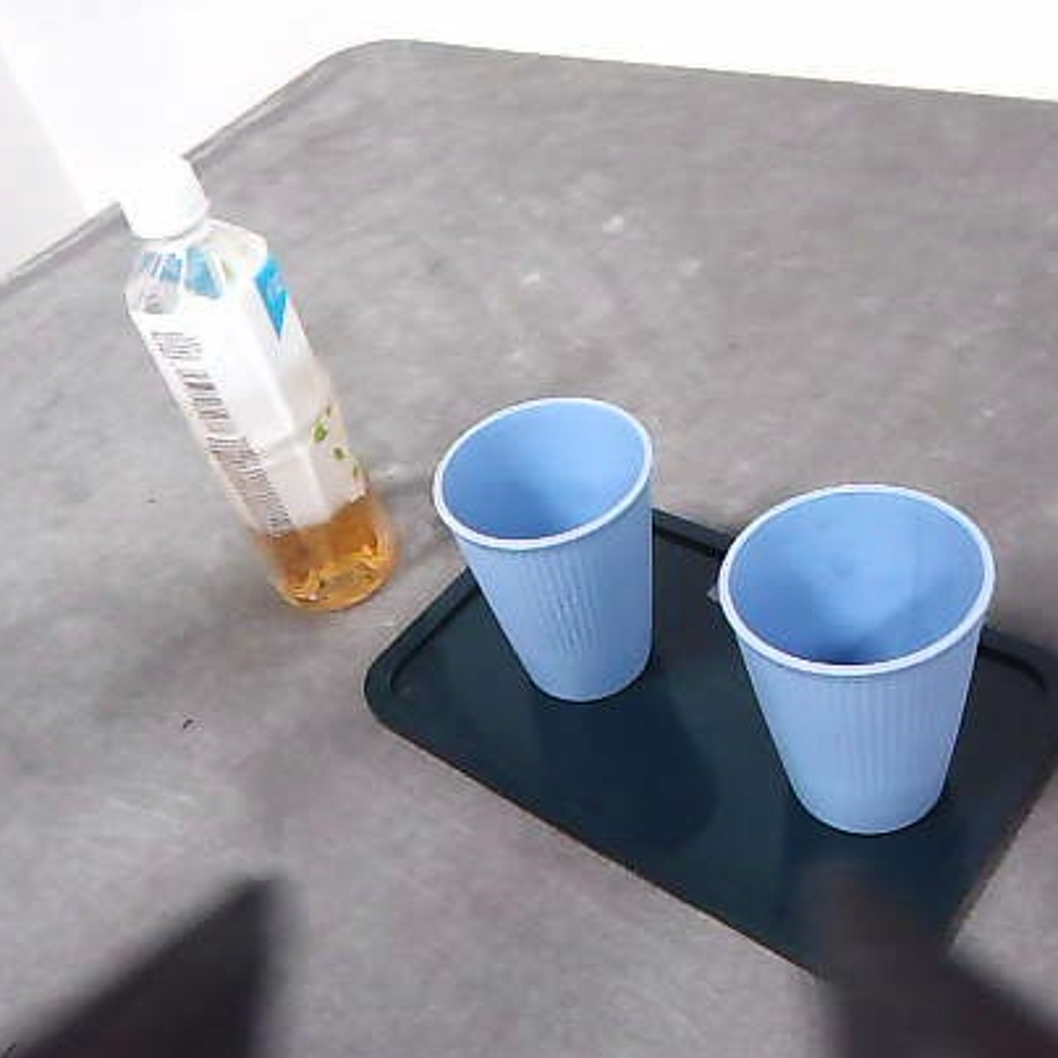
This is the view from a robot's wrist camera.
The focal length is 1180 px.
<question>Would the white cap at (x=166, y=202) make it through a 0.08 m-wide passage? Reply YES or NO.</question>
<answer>YES</answer>
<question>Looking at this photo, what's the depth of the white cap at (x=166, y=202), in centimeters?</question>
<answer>45.0</answer>
